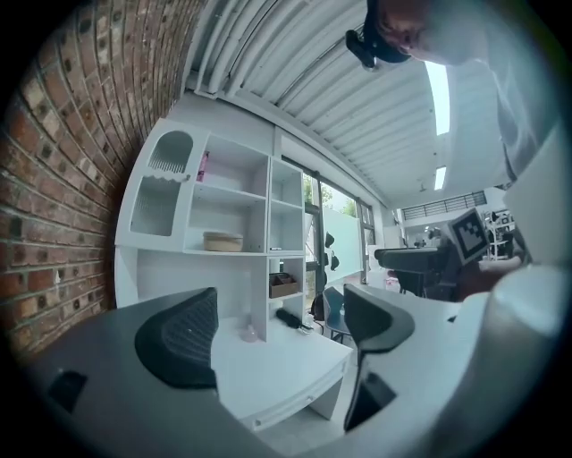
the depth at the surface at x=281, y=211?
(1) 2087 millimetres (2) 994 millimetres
(2)
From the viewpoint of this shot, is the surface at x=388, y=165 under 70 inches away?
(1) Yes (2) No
(2)
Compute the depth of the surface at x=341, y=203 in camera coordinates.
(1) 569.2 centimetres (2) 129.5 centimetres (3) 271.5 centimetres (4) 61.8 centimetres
(3)
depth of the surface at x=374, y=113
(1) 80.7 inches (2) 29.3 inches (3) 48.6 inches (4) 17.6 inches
(3)
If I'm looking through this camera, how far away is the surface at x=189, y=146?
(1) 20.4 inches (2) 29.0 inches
(1)
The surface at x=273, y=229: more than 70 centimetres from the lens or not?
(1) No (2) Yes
(2)
